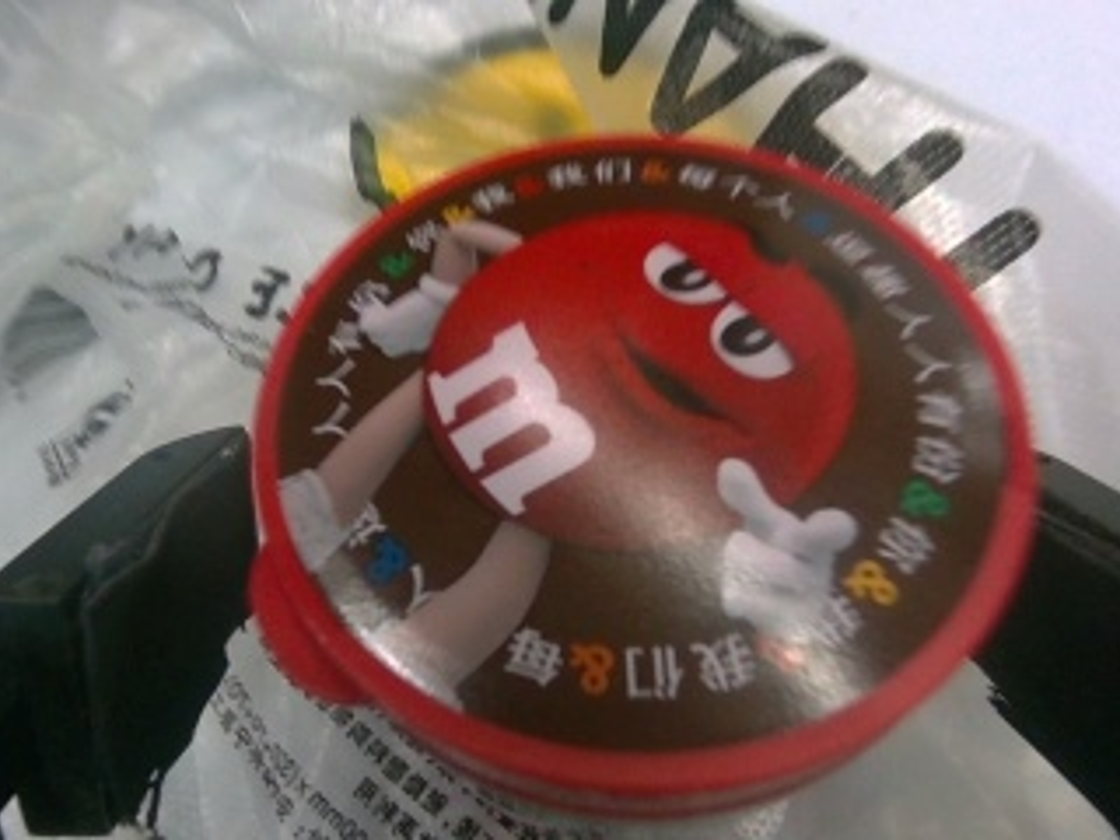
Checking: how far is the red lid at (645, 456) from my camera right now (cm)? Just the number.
5.8
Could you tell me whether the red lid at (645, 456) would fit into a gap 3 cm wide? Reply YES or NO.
NO
